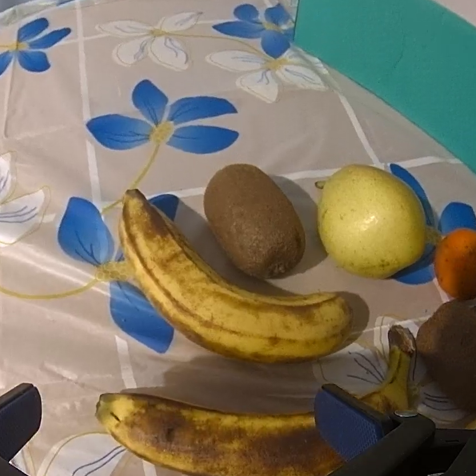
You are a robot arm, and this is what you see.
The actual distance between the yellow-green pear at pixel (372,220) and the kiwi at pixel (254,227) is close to 6.2 cm.
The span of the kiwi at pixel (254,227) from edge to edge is 4.5 cm.
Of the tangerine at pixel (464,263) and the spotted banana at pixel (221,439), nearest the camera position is the spotted banana.
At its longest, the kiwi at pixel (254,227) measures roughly 6.9 cm.
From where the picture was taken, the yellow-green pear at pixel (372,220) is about 19.9 cm away.
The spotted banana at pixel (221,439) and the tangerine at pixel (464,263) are 16.6 cm apart.
